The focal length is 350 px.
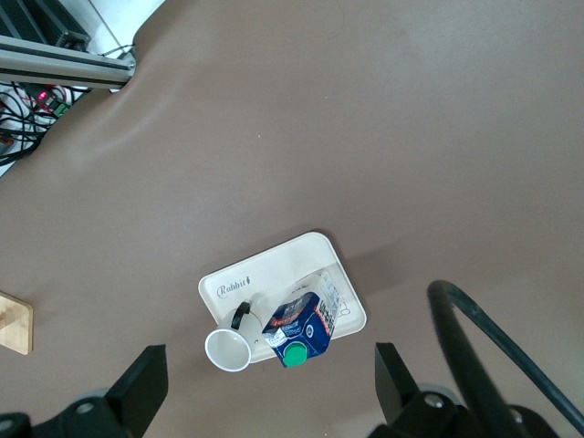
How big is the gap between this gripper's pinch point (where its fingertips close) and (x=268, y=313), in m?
0.581

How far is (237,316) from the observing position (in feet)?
2.199

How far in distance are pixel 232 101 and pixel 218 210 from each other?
20.5 cm

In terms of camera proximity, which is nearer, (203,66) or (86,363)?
(203,66)

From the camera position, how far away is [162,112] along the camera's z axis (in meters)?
0.654

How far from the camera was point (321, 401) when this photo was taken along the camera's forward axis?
2.528ft

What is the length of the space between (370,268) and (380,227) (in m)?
0.082

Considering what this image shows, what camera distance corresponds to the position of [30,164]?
76.0 cm

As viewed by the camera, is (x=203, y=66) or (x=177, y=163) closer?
(x=203, y=66)

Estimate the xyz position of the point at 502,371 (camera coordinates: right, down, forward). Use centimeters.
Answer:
(38.0, 27.7, 63.9)

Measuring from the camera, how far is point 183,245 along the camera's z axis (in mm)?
731

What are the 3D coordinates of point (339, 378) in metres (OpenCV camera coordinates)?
(0.097, 0.333, 0.741)

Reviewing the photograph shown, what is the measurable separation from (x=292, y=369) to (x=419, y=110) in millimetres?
573

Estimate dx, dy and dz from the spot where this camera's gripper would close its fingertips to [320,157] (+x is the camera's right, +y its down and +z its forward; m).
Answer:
(0.057, -0.169, 0.448)

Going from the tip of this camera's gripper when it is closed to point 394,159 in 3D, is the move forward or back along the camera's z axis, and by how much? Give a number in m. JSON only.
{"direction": "forward", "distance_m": 0.420}

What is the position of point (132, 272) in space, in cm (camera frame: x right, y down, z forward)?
(-36.0, 11.6, 78.4)

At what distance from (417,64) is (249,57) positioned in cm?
27.0

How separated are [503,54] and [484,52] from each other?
2.6 centimetres

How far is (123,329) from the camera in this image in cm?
84.1

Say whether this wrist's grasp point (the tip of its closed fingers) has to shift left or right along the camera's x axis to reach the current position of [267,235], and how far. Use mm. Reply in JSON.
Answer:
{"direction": "left", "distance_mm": 40}

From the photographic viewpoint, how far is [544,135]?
522mm

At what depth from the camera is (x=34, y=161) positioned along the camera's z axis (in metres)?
0.756

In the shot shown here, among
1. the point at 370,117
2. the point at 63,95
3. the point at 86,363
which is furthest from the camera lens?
the point at 86,363

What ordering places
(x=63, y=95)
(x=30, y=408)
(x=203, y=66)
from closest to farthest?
(x=203, y=66)
(x=63, y=95)
(x=30, y=408)

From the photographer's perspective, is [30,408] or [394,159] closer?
[394,159]

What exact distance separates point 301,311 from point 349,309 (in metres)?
0.204

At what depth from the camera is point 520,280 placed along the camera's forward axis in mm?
595
